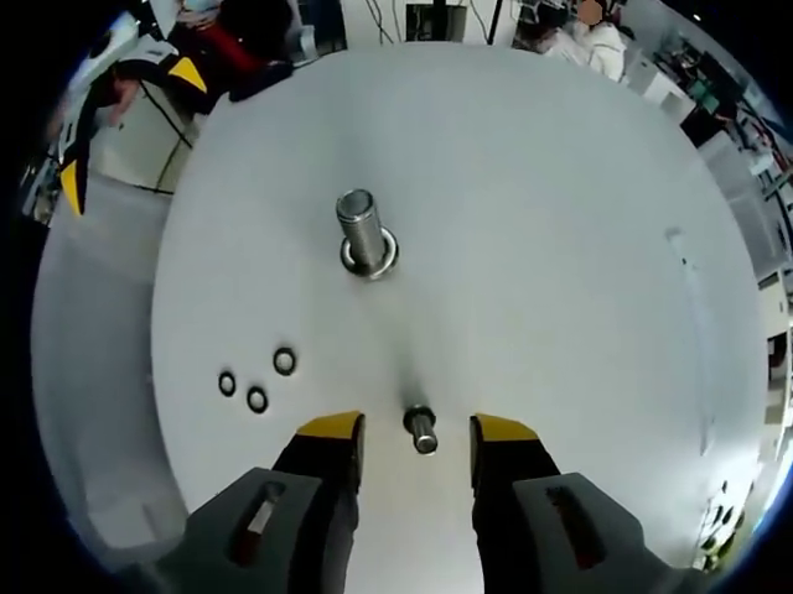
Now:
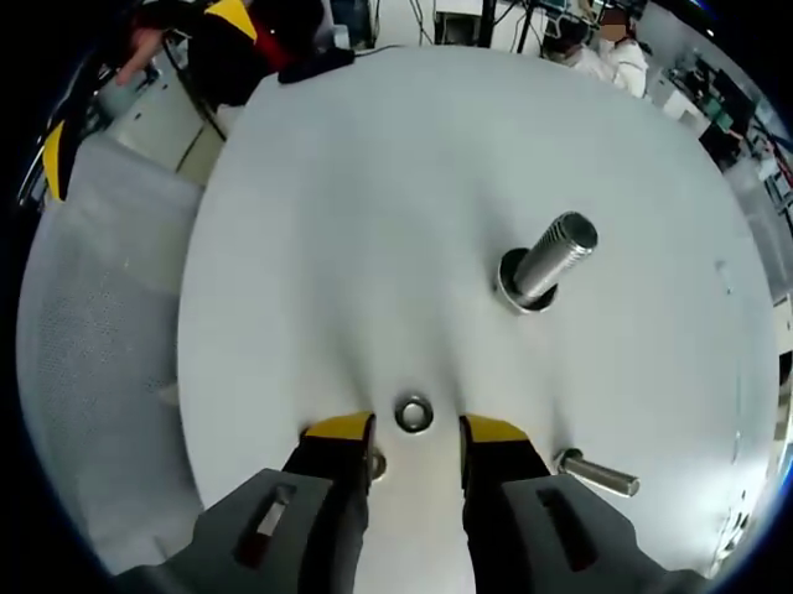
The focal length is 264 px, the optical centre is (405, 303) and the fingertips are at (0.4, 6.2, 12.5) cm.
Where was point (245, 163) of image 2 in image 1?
[210, 175]
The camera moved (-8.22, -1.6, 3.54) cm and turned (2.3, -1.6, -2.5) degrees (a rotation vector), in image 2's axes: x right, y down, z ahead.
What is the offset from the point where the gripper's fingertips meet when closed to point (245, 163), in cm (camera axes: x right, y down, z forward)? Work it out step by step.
Match in image 1: (210, 175)
Lens distortion: too large to triangulate
Estimated depth ≈ 18.4 cm
Right of the camera ≈ -14.6 cm
Down from the camera ≈ -12.8 cm
From the fingertips = (right, down, depth) - fingertips = (-14.6, -12.8, 18.4) - (0.4, 6.2, 12.5) = (-15.0, -19.0, 5.9) cm
If I closed now, would that point be between the fingertips? no
